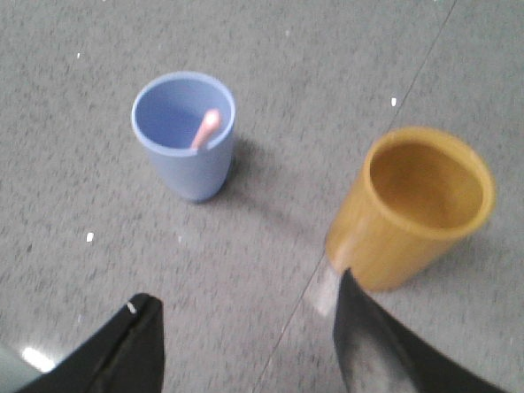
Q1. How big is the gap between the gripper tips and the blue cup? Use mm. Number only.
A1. 278

